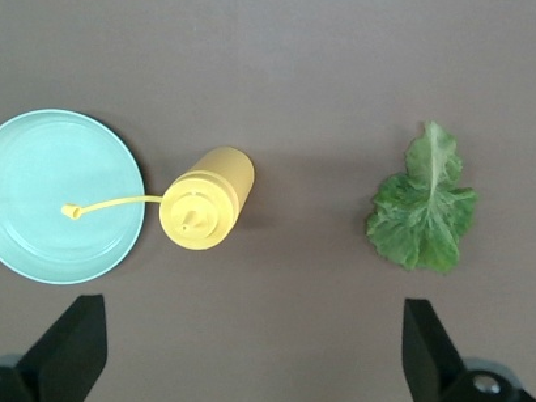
[request] The green lettuce leaf — how long is it?
[A] 311 mm
[B] 1211 mm
[C] 158 mm
[D] 614 mm
[reply] C
[request] How wide does the hand have to open to take the green lettuce leaf?
[A] 107 mm
[B] 54 mm
[C] 27 mm
[D] 213 mm
[reply] A
[request] How far apart, point to point, are the green lettuce leaf at 422,215 and the mint-green plate at 50,157?
[A] 844 mm
[B] 423 mm
[reply] B
